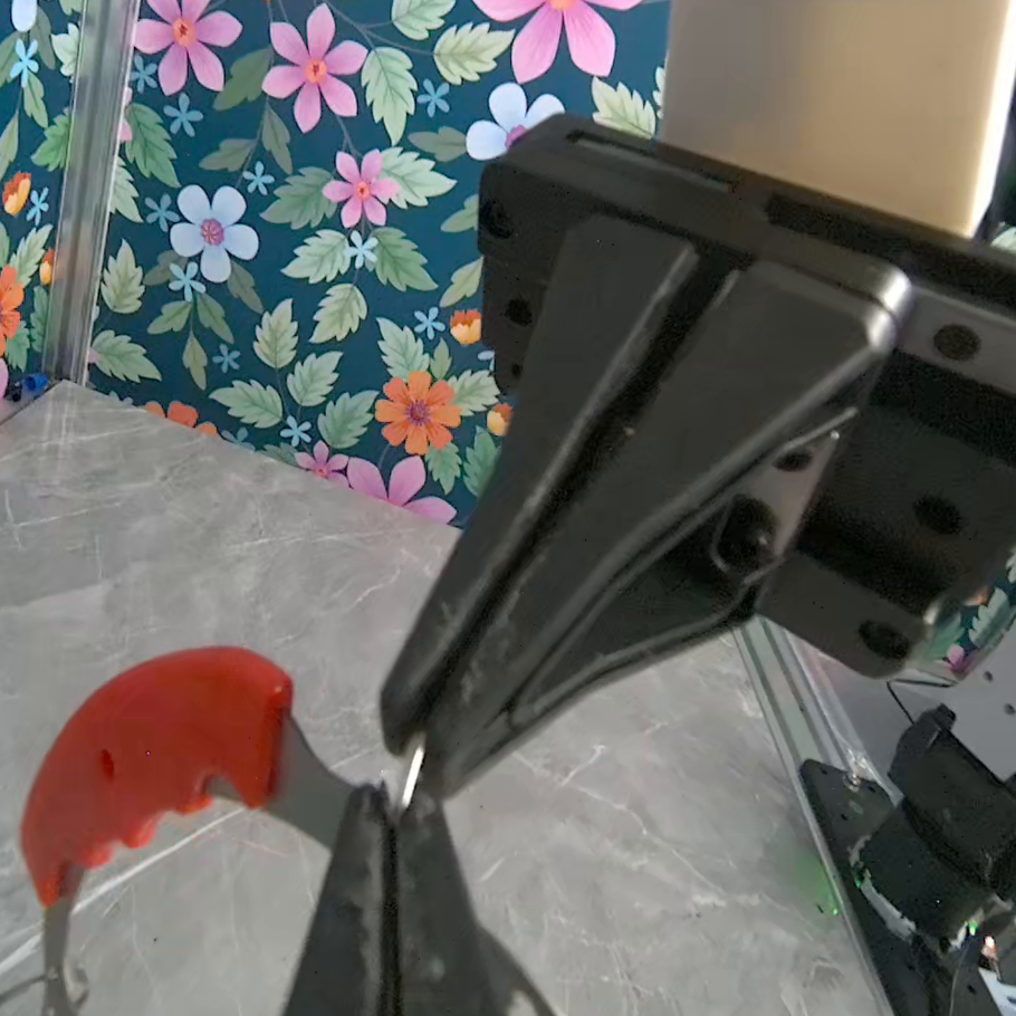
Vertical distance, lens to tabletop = 0.390 metres
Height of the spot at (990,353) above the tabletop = 0.376 metres
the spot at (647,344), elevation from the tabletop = 0.361 metres
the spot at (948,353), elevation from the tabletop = 0.374 metres
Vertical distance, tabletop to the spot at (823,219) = 0.384 metres
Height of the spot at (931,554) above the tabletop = 0.345 metres
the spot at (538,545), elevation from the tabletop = 0.338 metres
